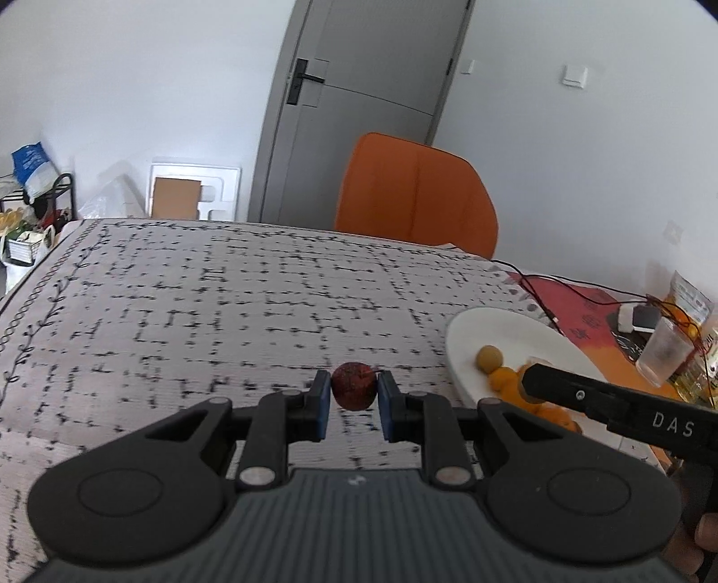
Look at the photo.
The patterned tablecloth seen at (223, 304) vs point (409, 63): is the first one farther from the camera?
No
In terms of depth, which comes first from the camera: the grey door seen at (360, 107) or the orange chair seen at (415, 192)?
The orange chair
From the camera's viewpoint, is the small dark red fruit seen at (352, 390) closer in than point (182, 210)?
Yes
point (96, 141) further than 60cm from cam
Yes
